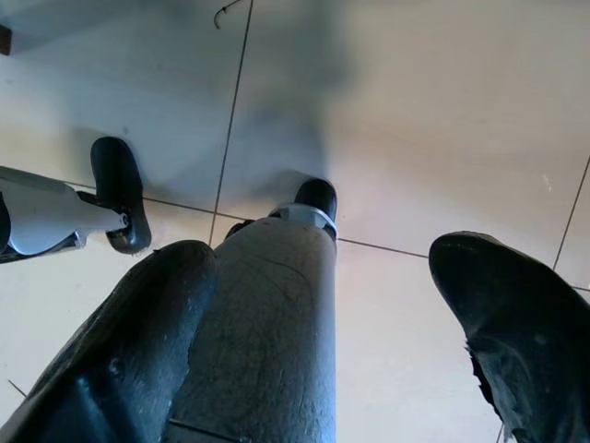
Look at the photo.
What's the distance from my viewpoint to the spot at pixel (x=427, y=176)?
59.8 centimetres
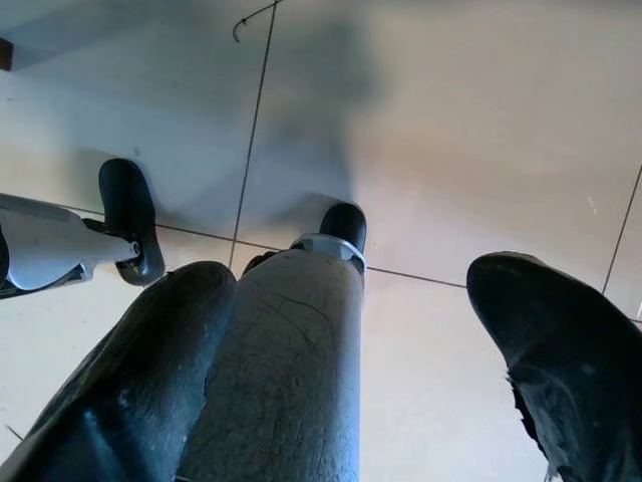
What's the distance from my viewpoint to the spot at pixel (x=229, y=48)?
58.9 centimetres
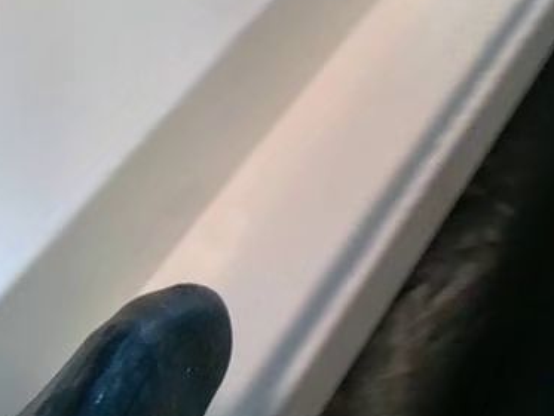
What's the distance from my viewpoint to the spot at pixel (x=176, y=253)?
13.9 centimetres
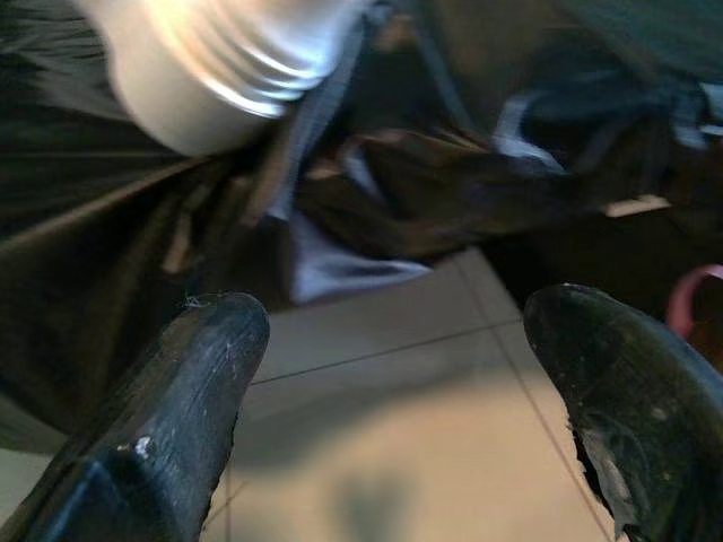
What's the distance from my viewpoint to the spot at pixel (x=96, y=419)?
6.3 centimetres
